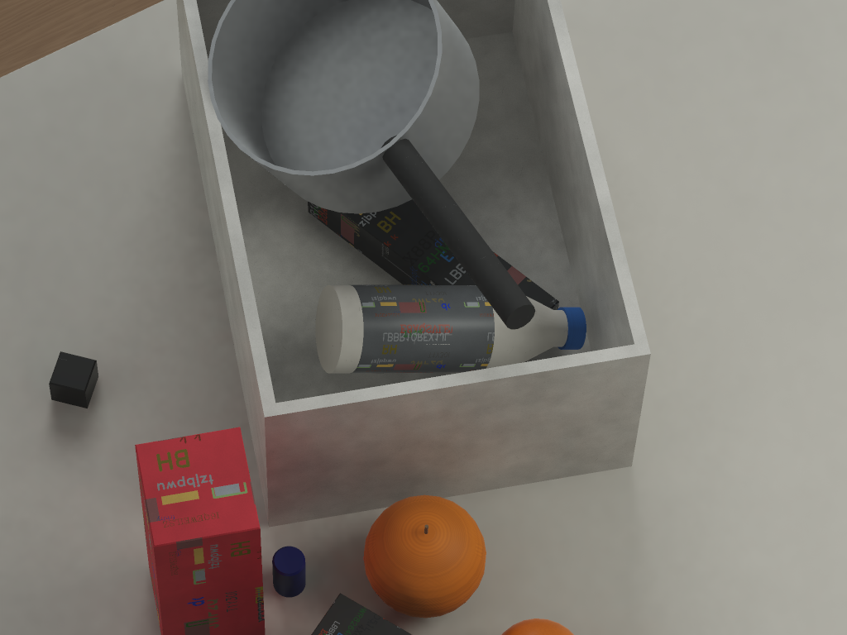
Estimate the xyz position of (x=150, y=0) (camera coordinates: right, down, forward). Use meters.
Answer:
(-0.291, -0.339, 3.733)

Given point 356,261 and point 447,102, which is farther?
point 356,261

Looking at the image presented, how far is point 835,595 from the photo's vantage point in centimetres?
242.3

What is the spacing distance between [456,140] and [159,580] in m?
0.386

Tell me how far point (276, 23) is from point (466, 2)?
0.584 ft

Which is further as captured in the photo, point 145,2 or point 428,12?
point 145,2

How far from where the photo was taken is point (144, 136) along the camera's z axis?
2589mm

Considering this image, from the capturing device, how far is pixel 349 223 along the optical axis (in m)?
2.519

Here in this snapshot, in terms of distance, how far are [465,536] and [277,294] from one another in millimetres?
267

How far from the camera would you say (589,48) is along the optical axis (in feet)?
8.642

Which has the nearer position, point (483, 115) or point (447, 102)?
point (447, 102)

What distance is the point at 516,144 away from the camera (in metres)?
2.589

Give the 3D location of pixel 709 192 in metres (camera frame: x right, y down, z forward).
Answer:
(0.211, -0.092, 2.576)

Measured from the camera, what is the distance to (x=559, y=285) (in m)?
2.533

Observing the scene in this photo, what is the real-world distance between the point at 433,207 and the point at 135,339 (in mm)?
299

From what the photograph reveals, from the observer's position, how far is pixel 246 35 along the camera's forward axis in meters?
2.453

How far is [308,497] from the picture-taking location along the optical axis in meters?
2.409
